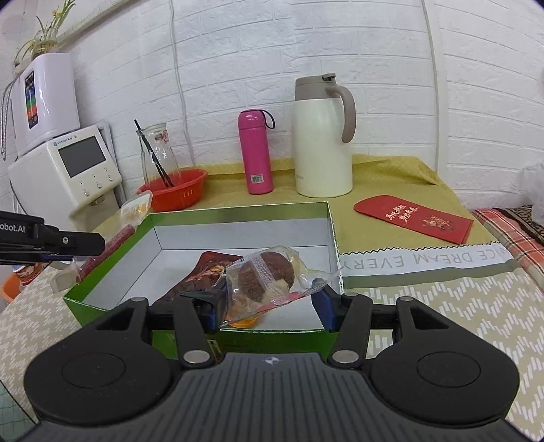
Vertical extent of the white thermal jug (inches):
9.4
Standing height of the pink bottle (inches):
7.1
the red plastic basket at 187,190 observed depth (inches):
21.7
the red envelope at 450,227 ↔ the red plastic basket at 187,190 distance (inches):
20.9
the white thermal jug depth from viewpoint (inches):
18.4
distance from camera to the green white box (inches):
15.6
